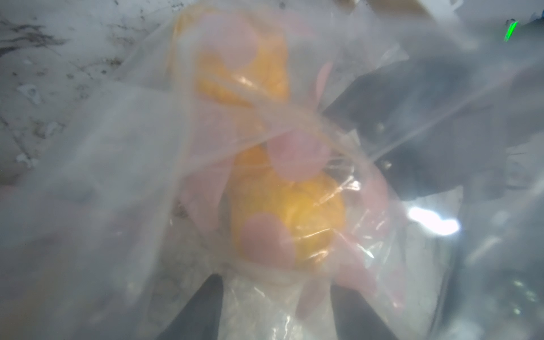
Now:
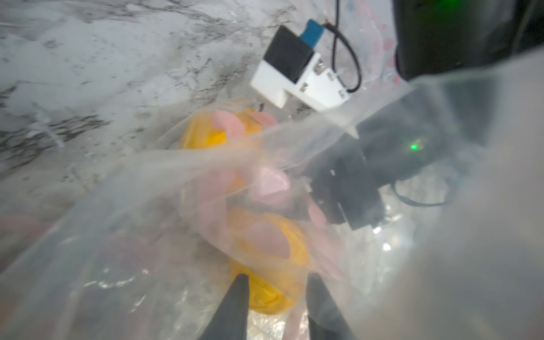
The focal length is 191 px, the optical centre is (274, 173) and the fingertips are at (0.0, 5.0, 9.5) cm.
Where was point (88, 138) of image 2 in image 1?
[26, 61]
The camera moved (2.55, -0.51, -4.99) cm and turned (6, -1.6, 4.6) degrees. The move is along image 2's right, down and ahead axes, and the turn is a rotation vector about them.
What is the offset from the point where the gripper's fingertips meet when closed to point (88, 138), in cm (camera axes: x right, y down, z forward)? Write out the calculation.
Match in image 1: (26, 61)
Lens distortion: small
With the camera's turn undone = (26, 61) rotated by (-6, 1.6, -4.6) degrees = (44, 108)
Disparity in x = 44 - 88 = -44 px
Pixels from centre = 44 - 274 = -230 px
Depth = (focal length * move right - pixels from centre * move ahead) / disparity = (191 * 2.55 - (-230) * (-4.99)) / (-44) = (487.05 - 1147.7) / (-44) = -660.65 / (-44) = 15.0 cm
Right of the camera ~ -14.6 cm
Down from the camera ~ -2.6 cm
Offset = (right, down, depth) - fingertips = (-14.6, -2.6, 15.0) - (0.0, 5.0, 9.5) = (-14.6, -7.6, 5.5) cm
Between the fingers? no
